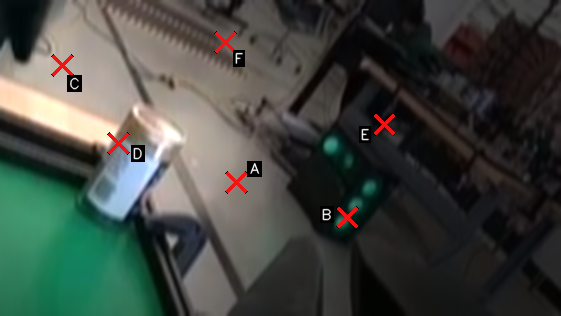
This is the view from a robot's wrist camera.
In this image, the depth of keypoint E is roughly 3.87 metres.
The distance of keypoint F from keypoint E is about 1.92 metres.
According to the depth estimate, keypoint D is 0.62 metres from the camera.
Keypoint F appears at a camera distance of 5.32 metres.
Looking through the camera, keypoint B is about 3.77 metres away.
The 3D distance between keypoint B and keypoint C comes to 1.75 metres.
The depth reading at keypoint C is 3.46 metres.
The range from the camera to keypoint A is 3.63 metres.
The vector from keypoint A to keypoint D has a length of 3.01 metres.
